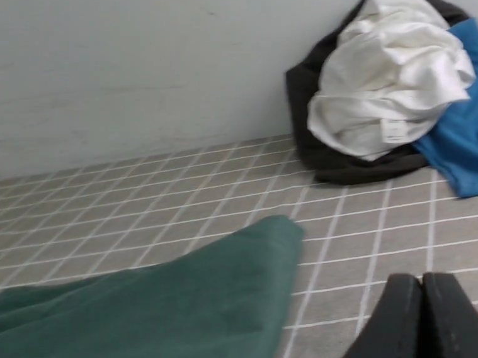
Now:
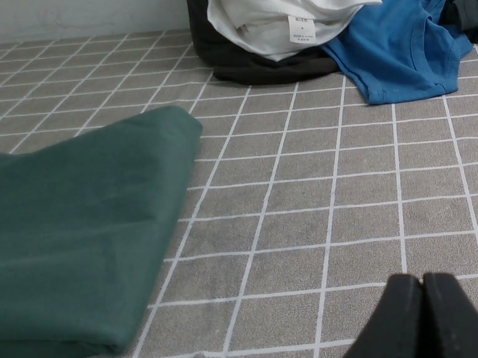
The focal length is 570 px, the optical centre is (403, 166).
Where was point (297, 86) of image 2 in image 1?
[390, 183]
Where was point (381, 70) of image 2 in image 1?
[470, 162]
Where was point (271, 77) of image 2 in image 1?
[366, 176]
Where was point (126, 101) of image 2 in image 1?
[236, 209]
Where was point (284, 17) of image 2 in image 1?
[378, 120]
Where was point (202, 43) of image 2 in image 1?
[303, 148]
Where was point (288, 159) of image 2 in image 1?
[384, 259]
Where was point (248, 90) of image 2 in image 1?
[345, 190]
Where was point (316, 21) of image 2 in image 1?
[407, 121]
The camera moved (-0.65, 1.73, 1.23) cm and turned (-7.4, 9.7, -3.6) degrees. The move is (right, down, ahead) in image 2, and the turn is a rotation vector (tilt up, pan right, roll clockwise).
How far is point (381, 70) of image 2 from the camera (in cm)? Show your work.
In image 1: (470, 162)
Lens distortion: small
Corrected for the turn = (470, 162) rotated by (7.4, -9.7, 3.6) degrees = (376, 89)
Parallax in y = 89 - 70 = 19 px
Pixels from centre = 89 - 166 = -77 px
Depth = (focal length × move down - pixels from centre × move ahead) / parallax = (570 × 1.73 - (-77) × 1.23) / 19 = (986.1 - (-94.71)) / 19 = 1080.81 / 19 = 56.9 cm
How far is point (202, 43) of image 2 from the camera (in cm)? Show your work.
In image 1: (303, 148)
Lens distortion: small
Corrected for the turn = (303, 148) rotated by (7.4, -9.7, 3.6) degrees = (201, 61)
Parallax in y = 61 - 43 = 18 px
Pixels from centre = 61 - 166 = -105 px
Depth = (focal length × move down - pixels from centre × move ahead) / parallax = (570 × 1.73 - (-105) × 1.23) / 18 = (986.1 - (-129.15)) / 18 = 1115.25 / 18 = 62.0 cm
